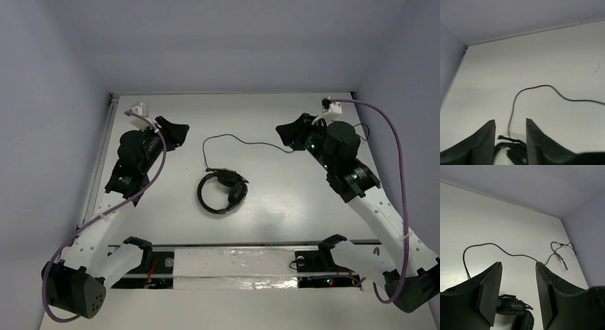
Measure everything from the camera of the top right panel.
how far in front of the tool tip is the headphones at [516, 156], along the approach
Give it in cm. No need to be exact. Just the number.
8
